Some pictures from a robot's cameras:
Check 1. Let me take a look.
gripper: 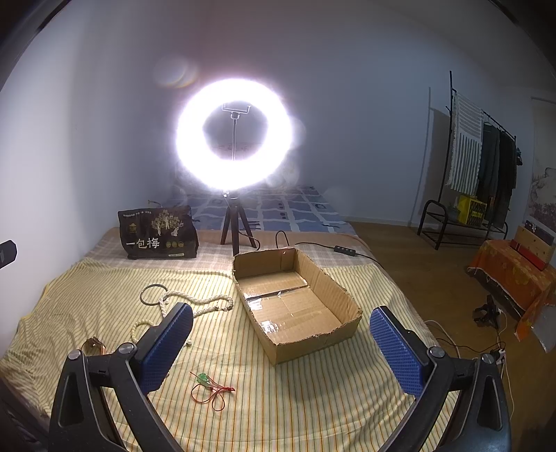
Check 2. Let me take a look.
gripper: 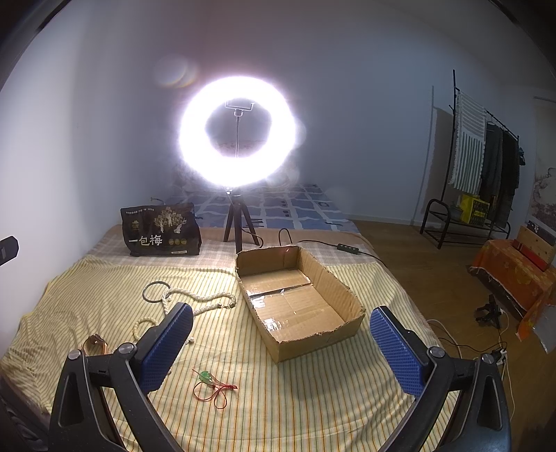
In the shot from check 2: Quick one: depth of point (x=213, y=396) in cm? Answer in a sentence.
In camera coordinates, point (x=213, y=396) has a depth of 23.4 centimeters.
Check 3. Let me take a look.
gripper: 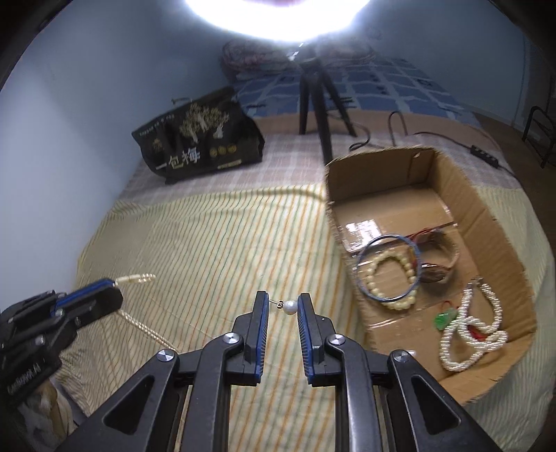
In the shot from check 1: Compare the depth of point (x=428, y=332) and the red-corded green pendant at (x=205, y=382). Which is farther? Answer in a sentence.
Of point (x=428, y=332) and the red-corded green pendant at (x=205, y=382), the one sitting further away is point (x=428, y=332).
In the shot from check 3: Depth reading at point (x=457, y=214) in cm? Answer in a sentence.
The distance between the lens and point (x=457, y=214) is 19.6 centimeters.
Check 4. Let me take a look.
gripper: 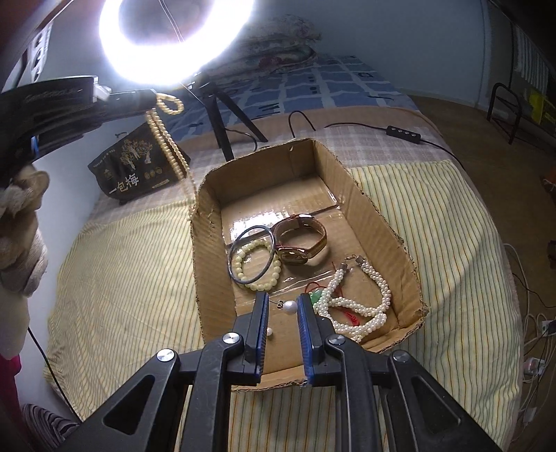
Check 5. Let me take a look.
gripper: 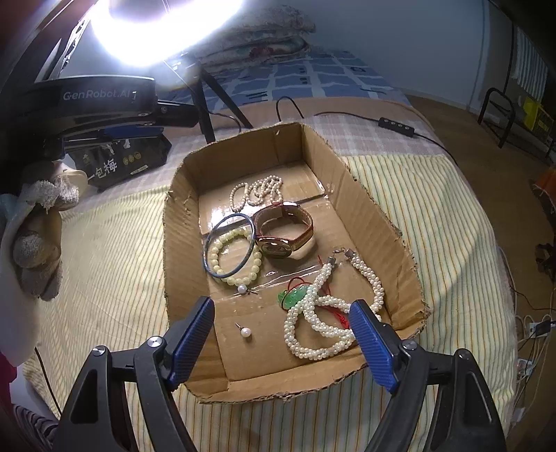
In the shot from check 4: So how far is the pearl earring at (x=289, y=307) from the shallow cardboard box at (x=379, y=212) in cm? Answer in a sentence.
The vector from the pearl earring at (x=289, y=307) to the shallow cardboard box at (x=379, y=212) has a length of 11.9 centimeters.
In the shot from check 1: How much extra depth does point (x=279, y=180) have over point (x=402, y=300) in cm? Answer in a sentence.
Point (x=279, y=180) is more remote from the camera than point (x=402, y=300) by 86.6 centimeters.
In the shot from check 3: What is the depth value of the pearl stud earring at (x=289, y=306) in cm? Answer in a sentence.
Relative to the camera, the pearl stud earring at (x=289, y=306) sits at a depth of 12.7 centimeters.
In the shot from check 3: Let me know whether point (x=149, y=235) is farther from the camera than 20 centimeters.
yes
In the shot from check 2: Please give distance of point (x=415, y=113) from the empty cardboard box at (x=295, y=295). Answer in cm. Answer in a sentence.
The actual distance between point (x=415, y=113) and the empty cardboard box at (x=295, y=295) is close to 213.7 centimeters.
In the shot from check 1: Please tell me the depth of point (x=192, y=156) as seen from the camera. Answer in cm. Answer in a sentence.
The estimated depth of point (x=192, y=156) from the camera is 47.6 centimeters.
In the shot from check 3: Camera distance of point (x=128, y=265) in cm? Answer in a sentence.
The distance between the camera and point (x=128, y=265) comes out to 30.7 centimeters.
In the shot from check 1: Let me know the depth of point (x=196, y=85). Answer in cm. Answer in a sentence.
Measured from the camera, point (x=196, y=85) is 128.7 centimeters away.
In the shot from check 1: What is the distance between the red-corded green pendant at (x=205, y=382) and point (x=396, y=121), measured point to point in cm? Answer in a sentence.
The direct distance between the red-corded green pendant at (x=205, y=382) and point (x=396, y=121) works out to 223.0 centimeters.
